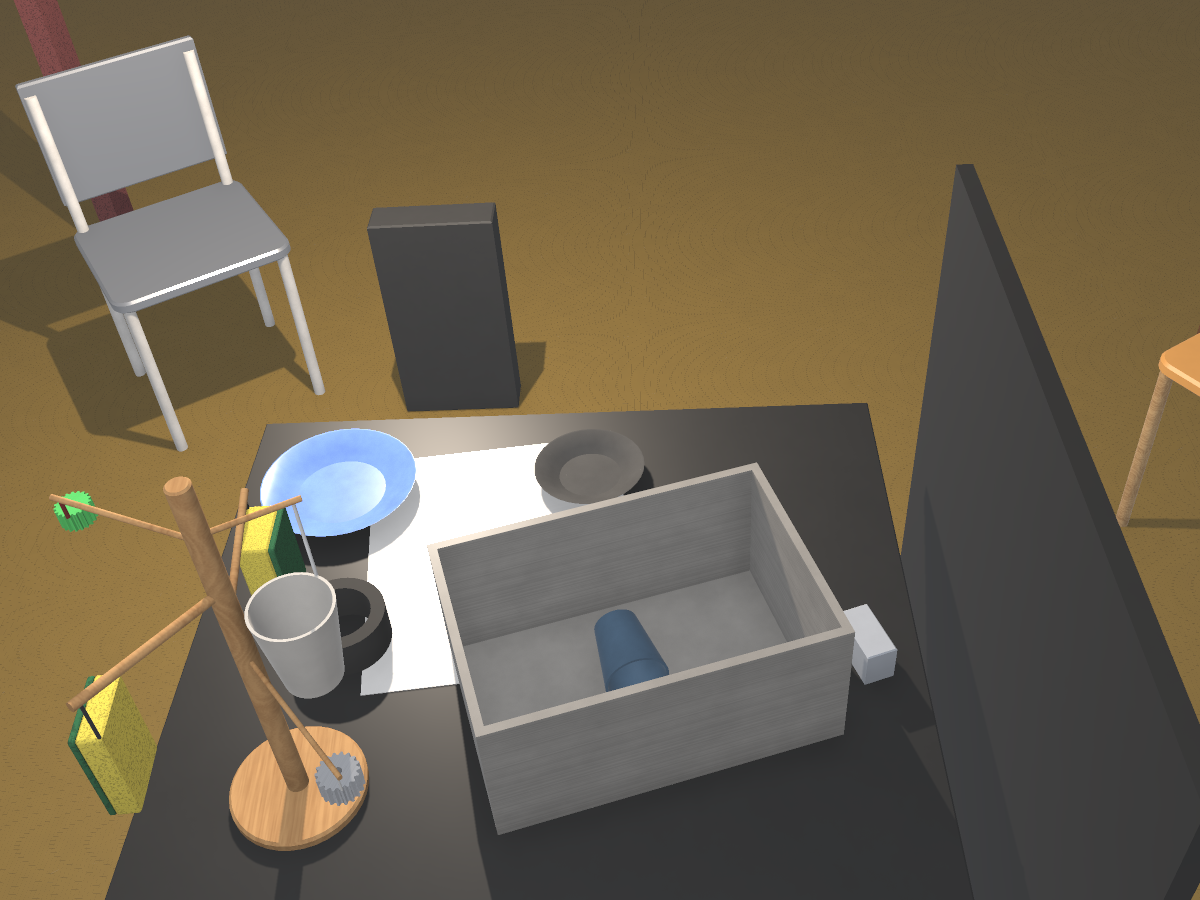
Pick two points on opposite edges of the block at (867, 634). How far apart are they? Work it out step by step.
Actual size ≈ 8.3 cm
Endpoints: (858, 606), (881, 678)
Apparent size = √((881 − 858)² + (678 − 606)²) = 76 px
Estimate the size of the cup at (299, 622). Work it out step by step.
Actual size ≈ 11.5 cm
Endpoints: (272, 579), (338, 683)
Apparent size = √((338 − 272)² + (683 − 579)²) = 123 px
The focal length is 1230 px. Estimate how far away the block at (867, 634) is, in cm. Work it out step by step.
Distance from the camera = focal length × actual size / apparent size = 1230 × 8.3 / 76 = 134.3 cm
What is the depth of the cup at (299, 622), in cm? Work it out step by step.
Distance from the camera = focal length × actual size / apparent size = 1230 × 11.5 / 123 = 115.0 cm
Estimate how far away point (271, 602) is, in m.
1.134
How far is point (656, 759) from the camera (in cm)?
124.9
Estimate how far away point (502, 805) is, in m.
1.225
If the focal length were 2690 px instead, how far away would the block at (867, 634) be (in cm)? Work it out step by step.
Distance from the camera = focal length × actual size / apparent size = 2690 × 8.3 / 76 = 293.8 cm
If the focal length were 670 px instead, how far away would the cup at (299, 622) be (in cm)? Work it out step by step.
Distance from the camera = focal length × actual size / apparent size = 670 × 11.5 / 123 = 62.6 cm
